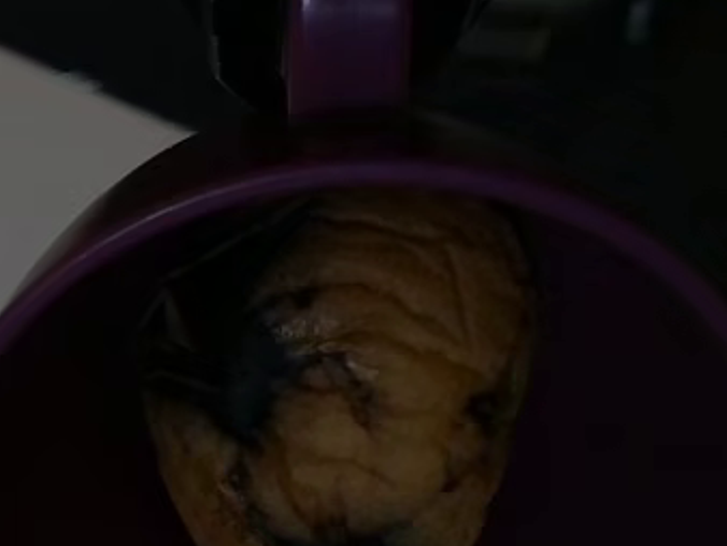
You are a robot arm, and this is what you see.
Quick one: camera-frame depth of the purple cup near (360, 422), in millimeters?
Maybe 107 millimeters.

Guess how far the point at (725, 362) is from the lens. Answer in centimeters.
11.2 centimeters or so.

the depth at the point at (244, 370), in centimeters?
Somewhere near 11.1 centimeters.

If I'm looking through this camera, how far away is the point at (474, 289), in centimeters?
That's 10.9 centimeters.

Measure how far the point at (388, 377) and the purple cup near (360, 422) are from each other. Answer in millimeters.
I get 7 millimeters.

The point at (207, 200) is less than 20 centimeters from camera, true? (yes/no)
yes

